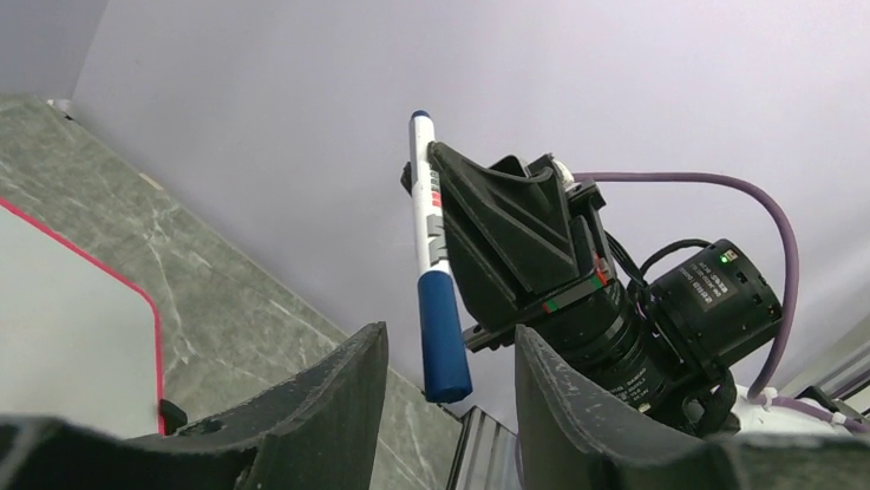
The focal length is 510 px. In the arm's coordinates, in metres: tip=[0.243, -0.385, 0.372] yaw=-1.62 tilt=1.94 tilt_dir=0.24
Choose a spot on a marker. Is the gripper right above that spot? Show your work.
Marker: at (445, 361)
Spot straight below the gripper: (450, 335)
Error right in the picture ≈ -0.002 m
Error up in the picture ≈ -0.017 m
Picture right, in the arm's axes = (cos(yaw), sin(yaw)) = (cos(-1.62), sin(-1.62)) = (-0.049, -0.999)
Picture up, in the arm's axes = (-sin(yaw), cos(yaw)) = (0.999, -0.049)
Move = error right × picture right + error up × picture up = -0.002 × (-0.049, -0.999) + (-0.017) × (0.999, -0.049) = (-0.017, 0.003) m
Target = tip + move = (0.243, -0.385) + (-0.017, 0.003) = (0.226, -0.382) m
Distance to move = √((-0.017)² + 0.003²) = 0.017 m
Lined up (within 0.02 m)? 0.017 < 0.02, so yes
